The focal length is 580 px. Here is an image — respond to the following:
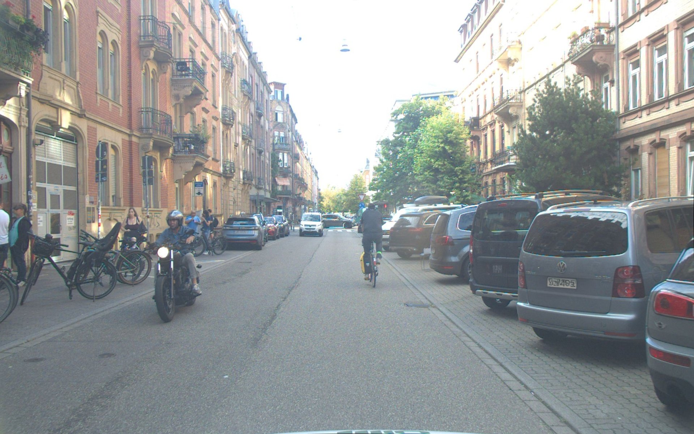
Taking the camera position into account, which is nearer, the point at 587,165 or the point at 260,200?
the point at 587,165

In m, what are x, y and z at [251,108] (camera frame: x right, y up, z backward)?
(-9.18, 9.01, -52.63)

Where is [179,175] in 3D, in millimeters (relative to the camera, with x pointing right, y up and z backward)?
(-8326, 1727, -28028)

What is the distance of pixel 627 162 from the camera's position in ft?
75.5

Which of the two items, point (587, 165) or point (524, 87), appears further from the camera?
point (524, 87)

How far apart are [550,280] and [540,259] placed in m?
0.27

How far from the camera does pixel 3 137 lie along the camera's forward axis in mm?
14189

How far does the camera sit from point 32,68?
13921 mm

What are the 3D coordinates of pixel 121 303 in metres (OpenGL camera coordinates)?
(-3.98, -1.48, -10.06)

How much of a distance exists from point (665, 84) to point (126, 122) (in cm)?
2029

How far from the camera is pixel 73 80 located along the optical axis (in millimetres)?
17451

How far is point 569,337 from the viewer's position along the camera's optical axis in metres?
7.32

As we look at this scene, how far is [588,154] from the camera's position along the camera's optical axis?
2269 cm

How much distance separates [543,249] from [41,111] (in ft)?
46.7

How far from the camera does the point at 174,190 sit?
27.9 m

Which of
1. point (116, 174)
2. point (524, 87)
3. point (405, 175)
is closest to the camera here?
point (116, 174)

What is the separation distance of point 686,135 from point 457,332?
16.4 metres

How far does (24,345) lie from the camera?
7.00 m

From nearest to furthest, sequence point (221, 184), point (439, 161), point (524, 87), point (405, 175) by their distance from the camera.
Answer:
point (524, 87) → point (221, 184) → point (439, 161) → point (405, 175)

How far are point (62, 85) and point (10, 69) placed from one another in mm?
3896

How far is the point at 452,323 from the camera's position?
28.6 ft

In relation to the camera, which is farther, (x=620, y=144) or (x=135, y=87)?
(x=620, y=144)

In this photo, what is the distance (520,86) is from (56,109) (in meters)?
29.9
